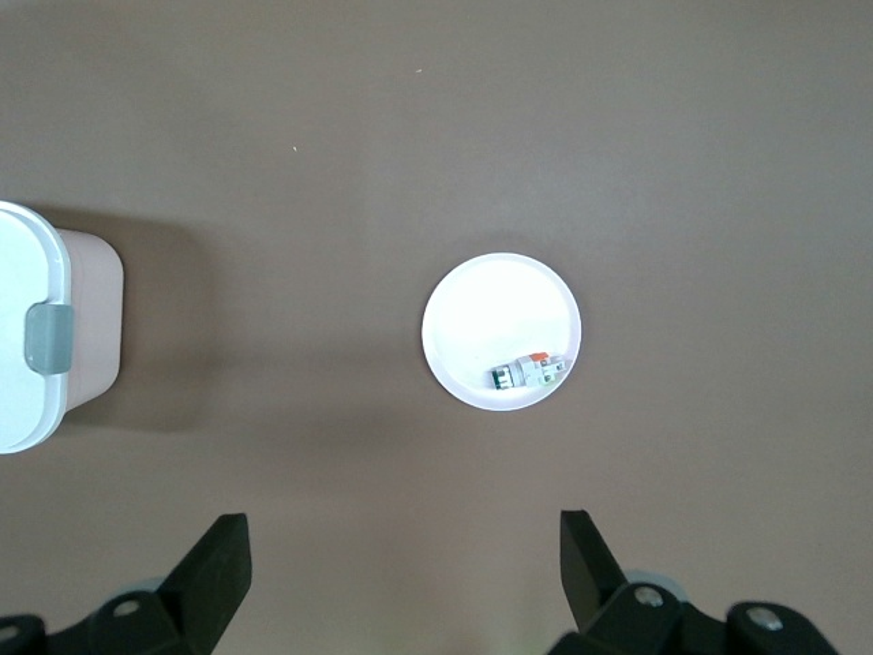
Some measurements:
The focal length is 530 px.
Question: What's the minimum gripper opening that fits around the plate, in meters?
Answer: around 0.187 meters

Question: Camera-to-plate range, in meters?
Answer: around 0.621 meters

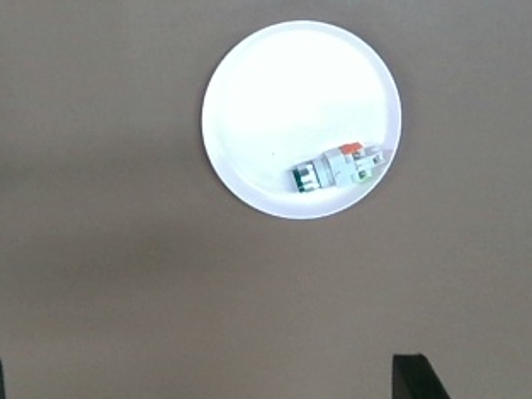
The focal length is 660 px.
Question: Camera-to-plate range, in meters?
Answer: around 0.616 meters

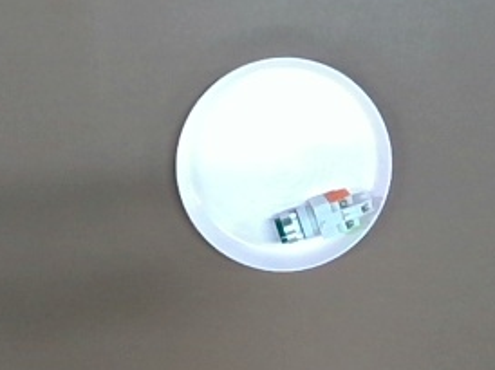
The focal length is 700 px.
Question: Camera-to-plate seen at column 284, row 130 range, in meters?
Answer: around 0.605 meters

